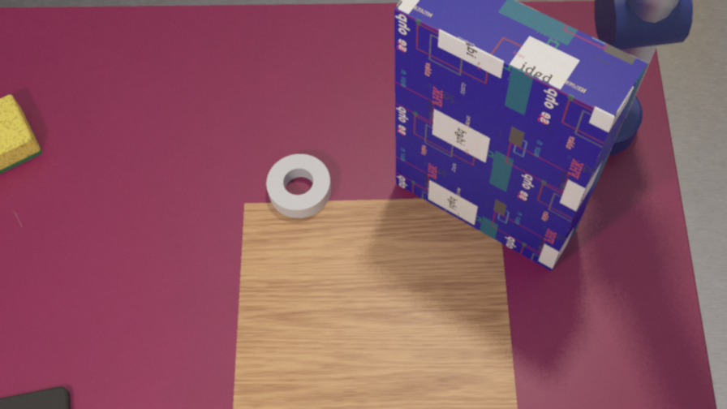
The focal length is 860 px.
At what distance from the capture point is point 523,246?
855 millimetres

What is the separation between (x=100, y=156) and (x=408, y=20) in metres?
0.44

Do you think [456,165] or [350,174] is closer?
[456,165]

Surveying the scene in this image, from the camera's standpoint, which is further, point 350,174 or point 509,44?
point 350,174

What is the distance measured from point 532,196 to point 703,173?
1105 millimetres

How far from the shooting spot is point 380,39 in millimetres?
1003

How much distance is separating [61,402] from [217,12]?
19.06 inches

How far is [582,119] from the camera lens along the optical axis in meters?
0.63

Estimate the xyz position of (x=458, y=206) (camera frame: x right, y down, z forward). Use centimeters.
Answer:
(9.6, 0.2, 87.1)

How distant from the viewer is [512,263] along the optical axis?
0.87m

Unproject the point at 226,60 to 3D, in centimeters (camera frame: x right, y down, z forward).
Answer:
(-15.9, -16.8, 99.8)

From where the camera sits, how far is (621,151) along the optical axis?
91.9 centimetres

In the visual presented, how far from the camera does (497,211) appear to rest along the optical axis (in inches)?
32.60

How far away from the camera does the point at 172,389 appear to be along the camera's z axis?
825 mm

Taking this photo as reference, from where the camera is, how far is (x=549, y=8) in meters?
1.01

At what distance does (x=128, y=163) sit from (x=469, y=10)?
0.45 meters
